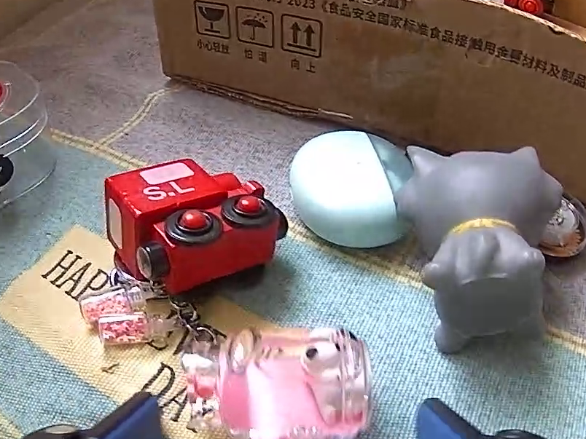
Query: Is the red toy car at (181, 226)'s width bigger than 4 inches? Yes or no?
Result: no
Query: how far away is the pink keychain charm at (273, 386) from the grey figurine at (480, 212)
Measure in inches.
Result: approximately 3.5 inches
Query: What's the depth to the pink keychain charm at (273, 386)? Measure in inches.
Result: approximately 5.1 inches
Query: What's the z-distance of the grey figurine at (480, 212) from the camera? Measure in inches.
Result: approximately 6.5 inches
